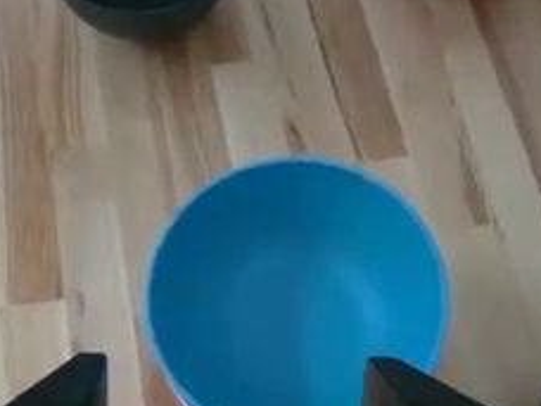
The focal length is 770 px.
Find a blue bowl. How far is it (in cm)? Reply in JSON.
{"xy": [297, 281], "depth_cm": 43.9}
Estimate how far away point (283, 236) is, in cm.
43.4
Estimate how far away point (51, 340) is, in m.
0.523
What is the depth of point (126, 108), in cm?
59.4
